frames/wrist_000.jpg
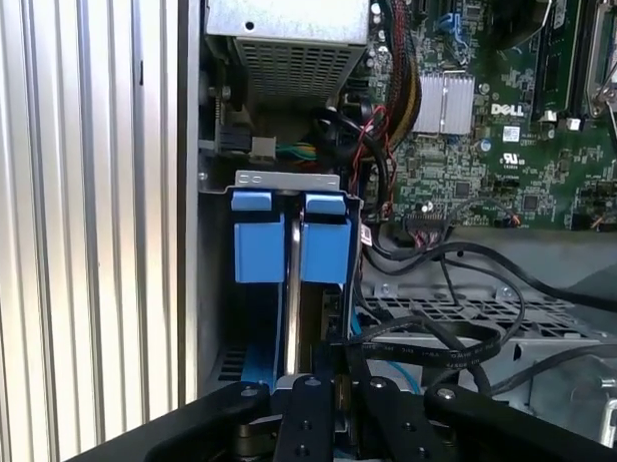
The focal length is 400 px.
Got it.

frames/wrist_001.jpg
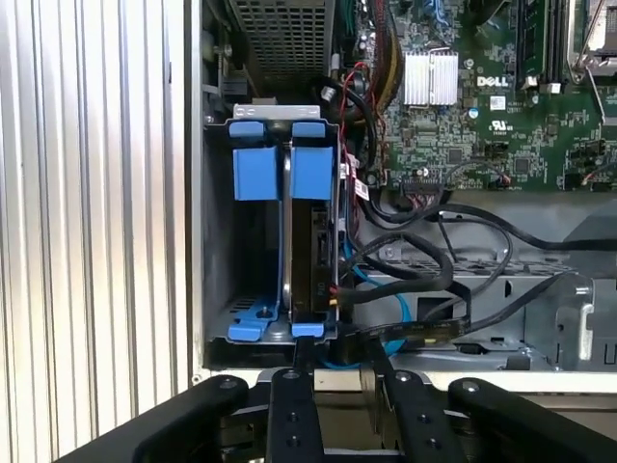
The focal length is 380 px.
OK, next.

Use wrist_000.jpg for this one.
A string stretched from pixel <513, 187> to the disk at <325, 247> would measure 8.5 in.
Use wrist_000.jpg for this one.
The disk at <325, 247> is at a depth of 6.8 in.
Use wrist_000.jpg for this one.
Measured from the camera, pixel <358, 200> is 6.7 in away.
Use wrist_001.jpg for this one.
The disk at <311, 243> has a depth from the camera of 7.9 in.
